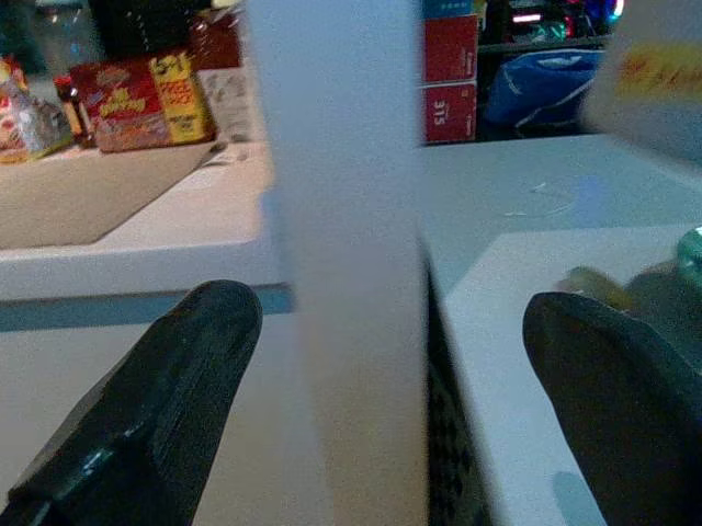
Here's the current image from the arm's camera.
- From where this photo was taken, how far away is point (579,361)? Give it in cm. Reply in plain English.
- I'd say 8.3 cm.
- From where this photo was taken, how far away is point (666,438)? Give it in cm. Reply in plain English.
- I'd say 6.1 cm.
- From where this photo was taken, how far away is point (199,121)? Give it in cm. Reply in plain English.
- I'd say 62.2 cm.
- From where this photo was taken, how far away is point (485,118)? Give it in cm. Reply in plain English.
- I'd say 83.6 cm.
